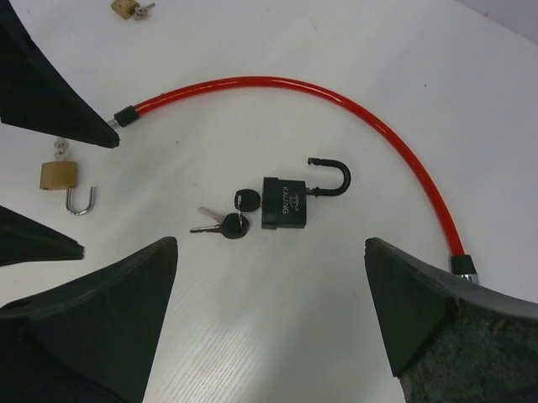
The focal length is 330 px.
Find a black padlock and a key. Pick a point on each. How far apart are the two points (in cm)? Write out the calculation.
Black padlock: pixel (282, 196), depth ≈ 35.5 cm
Key: pixel (247, 201), depth ≈ 36.1 cm
Difference across the image ≈ 3.9 cm
Depth difference = 36.1 - 35.5 = 0.6 cm
Total distance = √(difference across the image² + depth difference²) = √(3.9² + 0.6²) = 3.9 cm
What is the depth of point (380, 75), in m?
0.44
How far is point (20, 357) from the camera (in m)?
0.06
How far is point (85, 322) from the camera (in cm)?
7.7
